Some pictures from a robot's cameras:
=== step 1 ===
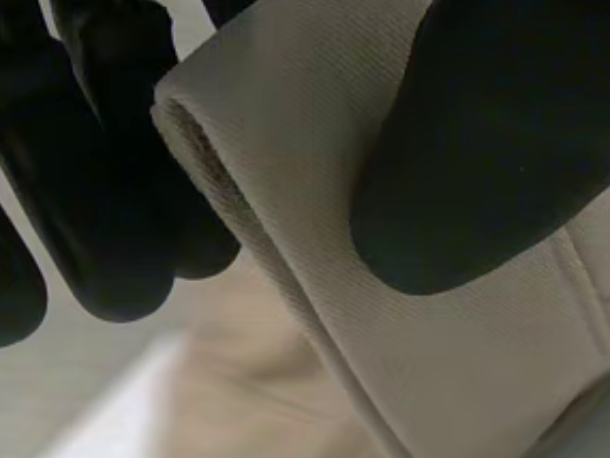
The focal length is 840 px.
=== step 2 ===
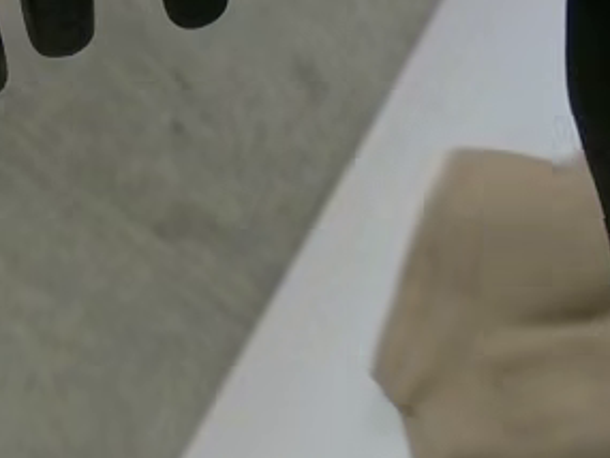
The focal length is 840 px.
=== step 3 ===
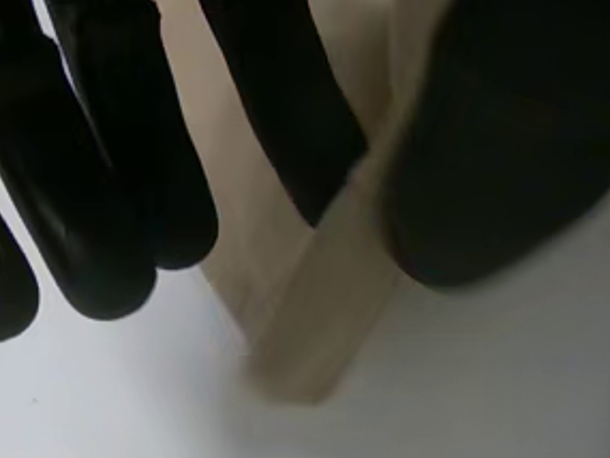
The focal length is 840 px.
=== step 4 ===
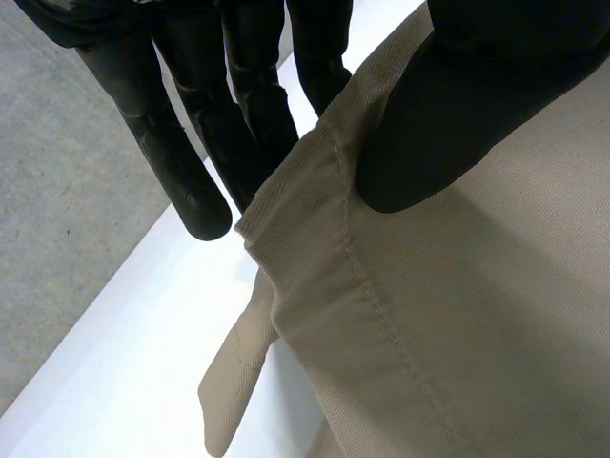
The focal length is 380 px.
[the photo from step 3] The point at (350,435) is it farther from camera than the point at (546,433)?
Yep.

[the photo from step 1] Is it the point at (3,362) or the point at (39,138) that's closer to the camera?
The point at (39,138).

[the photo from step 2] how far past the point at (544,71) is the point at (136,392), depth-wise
Roughly 0.115 metres.

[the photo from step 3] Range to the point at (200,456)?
Roughly 0.197 metres.

